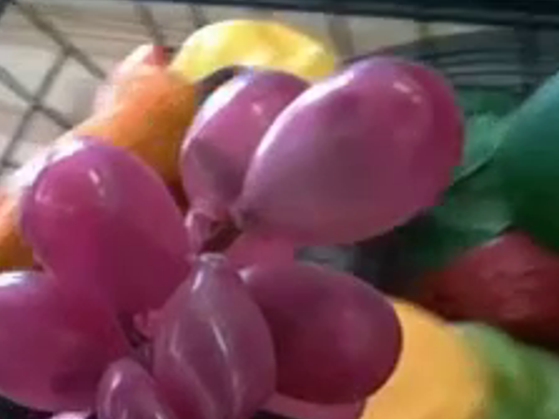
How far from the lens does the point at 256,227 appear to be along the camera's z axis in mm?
109

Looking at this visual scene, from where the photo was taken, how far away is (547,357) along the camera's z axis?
21.4 centimetres

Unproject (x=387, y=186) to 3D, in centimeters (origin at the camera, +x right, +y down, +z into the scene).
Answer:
(1.2, -0.2, 10.5)

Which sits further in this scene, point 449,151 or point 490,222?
point 490,222

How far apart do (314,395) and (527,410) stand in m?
0.108

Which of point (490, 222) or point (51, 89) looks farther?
point (51, 89)

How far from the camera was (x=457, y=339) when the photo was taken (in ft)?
0.581

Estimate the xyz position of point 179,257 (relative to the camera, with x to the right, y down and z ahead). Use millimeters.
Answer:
(-13, 6, 102)

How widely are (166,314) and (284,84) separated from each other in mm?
37

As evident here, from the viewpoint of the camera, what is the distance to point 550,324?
22.8 centimetres

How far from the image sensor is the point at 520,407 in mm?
197

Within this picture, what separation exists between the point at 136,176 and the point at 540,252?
15.3 centimetres

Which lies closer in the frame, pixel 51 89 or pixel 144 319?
pixel 144 319

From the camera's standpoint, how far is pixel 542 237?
218 millimetres

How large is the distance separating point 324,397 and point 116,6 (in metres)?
0.396

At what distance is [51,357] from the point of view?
0.334 feet

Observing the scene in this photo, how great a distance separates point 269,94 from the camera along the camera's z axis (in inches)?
4.49

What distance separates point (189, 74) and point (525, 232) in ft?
0.360

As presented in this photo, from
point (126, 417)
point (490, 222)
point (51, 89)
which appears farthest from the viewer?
point (51, 89)

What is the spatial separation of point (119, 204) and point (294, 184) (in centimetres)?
2.2

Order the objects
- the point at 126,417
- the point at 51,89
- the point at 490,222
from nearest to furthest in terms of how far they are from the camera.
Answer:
the point at 126,417, the point at 490,222, the point at 51,89

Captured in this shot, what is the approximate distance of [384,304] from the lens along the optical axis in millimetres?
110

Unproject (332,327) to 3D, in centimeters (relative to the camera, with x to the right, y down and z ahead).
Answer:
(0.6, 1.5, 10.4)
